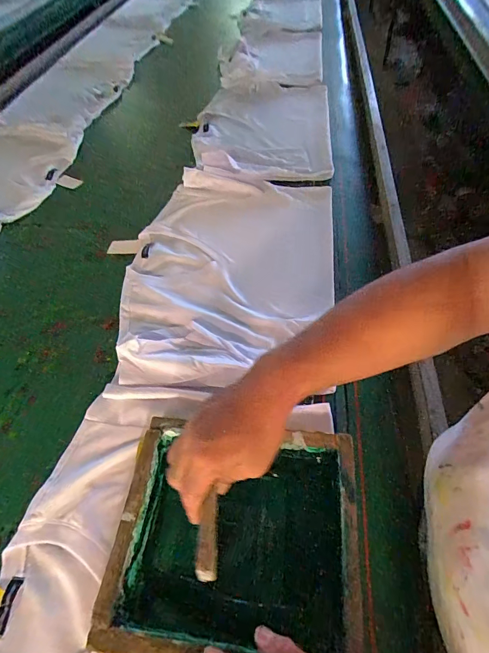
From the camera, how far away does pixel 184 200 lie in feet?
2.705

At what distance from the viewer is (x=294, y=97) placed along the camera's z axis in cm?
110.1

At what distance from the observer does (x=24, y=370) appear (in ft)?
1.927

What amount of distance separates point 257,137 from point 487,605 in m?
0.982

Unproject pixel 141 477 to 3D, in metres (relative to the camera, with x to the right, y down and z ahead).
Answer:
(-0.124, 0.183, 0.440)

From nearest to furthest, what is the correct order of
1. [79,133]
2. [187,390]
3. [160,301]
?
[187,390], [160,301], [79,133]

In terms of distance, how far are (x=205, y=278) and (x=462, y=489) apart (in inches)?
20.06

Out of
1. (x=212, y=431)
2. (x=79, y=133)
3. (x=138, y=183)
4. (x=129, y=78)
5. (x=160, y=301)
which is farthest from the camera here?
(x=129, y=78)

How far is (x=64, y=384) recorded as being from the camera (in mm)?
585

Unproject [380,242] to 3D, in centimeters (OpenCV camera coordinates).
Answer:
(27.5, -17.0, 73.6)

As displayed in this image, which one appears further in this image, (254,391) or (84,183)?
(84,183)

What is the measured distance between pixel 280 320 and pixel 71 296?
38.7 centimetres

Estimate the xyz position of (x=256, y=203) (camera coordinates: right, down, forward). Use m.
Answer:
(0.026, -0.273, 0.807)

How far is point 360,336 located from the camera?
35.4 cm

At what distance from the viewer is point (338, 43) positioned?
1.320m

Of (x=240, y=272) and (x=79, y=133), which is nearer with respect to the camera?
(x=240, y=272)

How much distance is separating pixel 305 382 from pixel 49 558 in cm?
37.2

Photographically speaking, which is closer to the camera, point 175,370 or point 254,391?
point 254,391

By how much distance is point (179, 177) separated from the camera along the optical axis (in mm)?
851

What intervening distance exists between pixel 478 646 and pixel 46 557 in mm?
440

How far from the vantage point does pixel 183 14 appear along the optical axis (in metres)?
1.730

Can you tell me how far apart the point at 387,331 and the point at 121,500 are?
0.382 m

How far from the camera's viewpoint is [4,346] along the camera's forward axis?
0.629 metres
